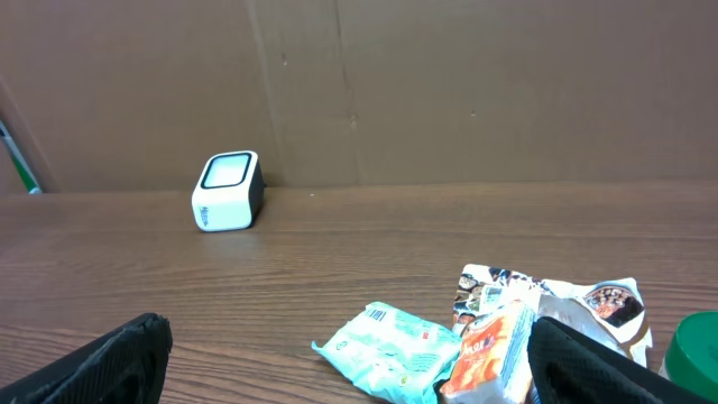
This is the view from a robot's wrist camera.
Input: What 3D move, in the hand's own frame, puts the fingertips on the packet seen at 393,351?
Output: 29 mm right; 158 mm down; 141 mm forward
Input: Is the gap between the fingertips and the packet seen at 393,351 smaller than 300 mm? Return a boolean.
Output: True
